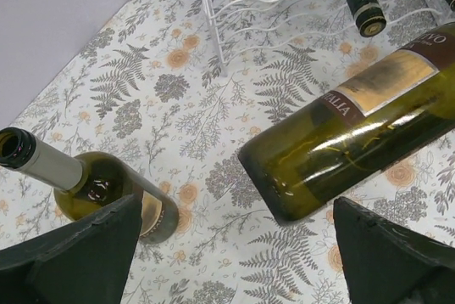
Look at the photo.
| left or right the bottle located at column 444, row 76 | right |
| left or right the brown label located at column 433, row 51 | right |
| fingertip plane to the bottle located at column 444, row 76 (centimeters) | 10.5 |
